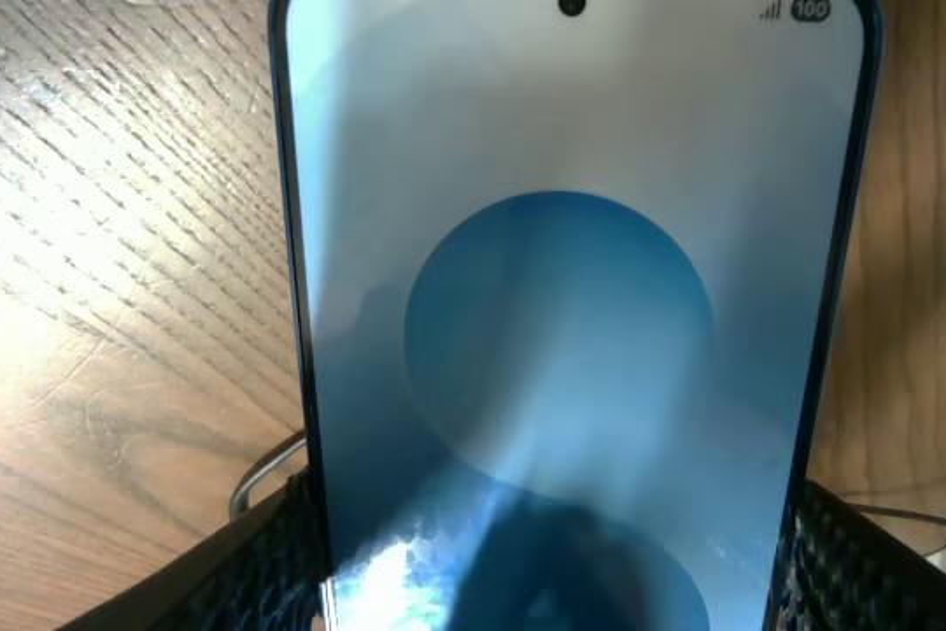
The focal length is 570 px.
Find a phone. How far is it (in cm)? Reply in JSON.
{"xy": [570, 160], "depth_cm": 7.4}
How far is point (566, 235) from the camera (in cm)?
7.7
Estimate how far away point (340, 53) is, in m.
0.070
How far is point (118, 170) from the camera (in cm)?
14.4
